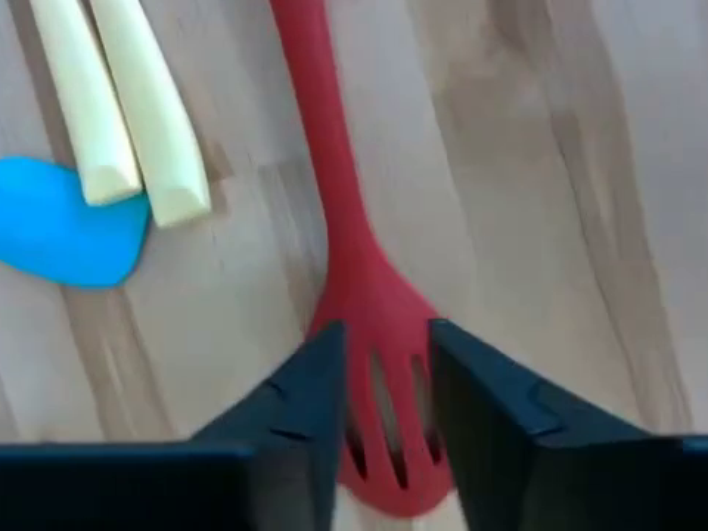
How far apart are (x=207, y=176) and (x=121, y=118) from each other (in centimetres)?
3.2

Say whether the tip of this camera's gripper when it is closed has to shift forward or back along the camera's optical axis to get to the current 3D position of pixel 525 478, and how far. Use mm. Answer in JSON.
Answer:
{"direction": "back", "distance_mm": 46}

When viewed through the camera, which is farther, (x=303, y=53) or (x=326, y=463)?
(x=303, y=53)

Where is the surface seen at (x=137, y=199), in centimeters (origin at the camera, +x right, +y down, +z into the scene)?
(-7.3, -2.2, 16.1)

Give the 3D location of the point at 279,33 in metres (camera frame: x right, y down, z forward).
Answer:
(-0.025, -0.077, 0.158)

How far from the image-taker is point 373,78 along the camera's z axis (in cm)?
15.8

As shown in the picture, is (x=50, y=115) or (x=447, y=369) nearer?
(x=447, y=369)

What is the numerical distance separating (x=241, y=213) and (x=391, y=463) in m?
0.099

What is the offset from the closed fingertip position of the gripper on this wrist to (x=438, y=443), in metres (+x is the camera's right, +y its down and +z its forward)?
(0.019, 0.042, 0.053)

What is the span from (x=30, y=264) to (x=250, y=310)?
0.254 ft

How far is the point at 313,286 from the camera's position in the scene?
0.538ft

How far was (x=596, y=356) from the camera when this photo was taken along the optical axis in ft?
0.525

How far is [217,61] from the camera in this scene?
16.1 cm

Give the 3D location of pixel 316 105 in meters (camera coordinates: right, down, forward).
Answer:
(-0.012, -0.052, 0.156)

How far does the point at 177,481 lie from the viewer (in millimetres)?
34

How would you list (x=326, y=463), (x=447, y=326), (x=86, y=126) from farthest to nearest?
(x=86, y=126)
(x=447, y=326)
(x=326, y=463)

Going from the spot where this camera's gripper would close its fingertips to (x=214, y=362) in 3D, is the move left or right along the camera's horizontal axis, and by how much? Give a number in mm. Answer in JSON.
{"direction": "left", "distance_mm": 59}

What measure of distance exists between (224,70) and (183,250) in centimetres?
6.3

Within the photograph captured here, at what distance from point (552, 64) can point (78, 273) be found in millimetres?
173

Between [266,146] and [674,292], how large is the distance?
144 millimetres

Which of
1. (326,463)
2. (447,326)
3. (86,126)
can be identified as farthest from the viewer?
(86,126)

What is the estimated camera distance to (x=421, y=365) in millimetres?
159

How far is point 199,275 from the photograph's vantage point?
166 mm

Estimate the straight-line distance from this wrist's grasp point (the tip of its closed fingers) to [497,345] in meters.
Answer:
0.066

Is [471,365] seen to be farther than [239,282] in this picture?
No

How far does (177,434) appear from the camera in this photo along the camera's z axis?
0.170 meters

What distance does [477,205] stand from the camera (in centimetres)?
15.9
